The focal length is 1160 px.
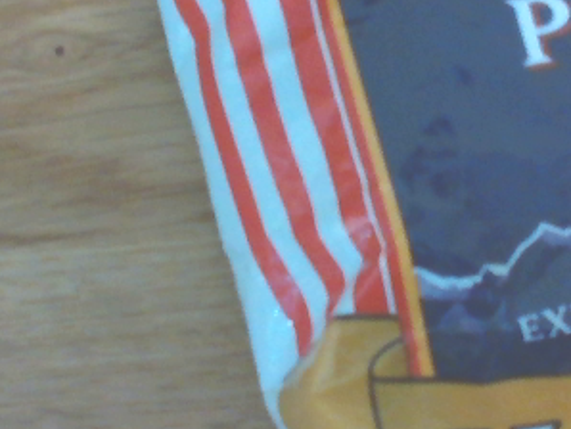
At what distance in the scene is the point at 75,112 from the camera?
0.184 metres

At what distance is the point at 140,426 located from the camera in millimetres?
179

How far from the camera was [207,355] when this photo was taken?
182mm

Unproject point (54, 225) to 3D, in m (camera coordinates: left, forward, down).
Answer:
(0.036, 0.181, 0.002)

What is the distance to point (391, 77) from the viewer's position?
0.522 feet

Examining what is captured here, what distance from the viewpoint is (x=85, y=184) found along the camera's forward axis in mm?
182

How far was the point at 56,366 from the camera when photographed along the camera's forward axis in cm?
17.8

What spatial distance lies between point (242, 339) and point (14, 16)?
63 mm

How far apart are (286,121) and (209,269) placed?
0.105ft

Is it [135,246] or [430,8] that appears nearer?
[430,8]

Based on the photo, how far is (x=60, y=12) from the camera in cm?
18.6

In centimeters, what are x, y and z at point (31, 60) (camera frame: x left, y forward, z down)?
(4.0, 18.4, -2.5)

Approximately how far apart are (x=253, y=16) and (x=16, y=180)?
0.045m

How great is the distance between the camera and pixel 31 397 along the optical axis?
0.580 feet

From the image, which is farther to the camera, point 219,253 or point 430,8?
point 219,253
